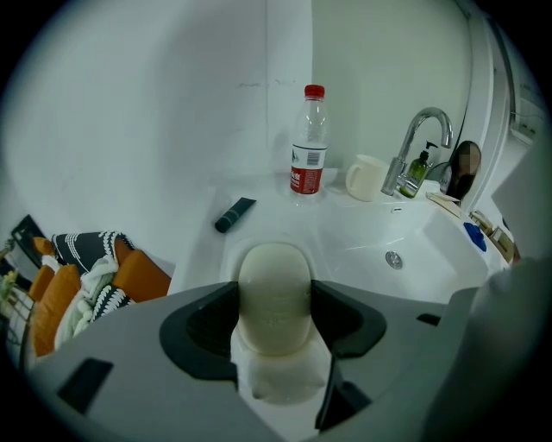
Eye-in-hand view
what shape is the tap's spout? a curved, hook-like arch
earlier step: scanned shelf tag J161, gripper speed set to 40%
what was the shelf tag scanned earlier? the shelf tag was J161.
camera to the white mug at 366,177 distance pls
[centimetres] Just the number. 25.4
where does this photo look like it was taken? at a bathroom-style sink counter
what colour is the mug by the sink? the mug is white.
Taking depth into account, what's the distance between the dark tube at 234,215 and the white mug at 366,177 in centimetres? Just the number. 30.0
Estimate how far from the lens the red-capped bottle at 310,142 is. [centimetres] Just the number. 19.8
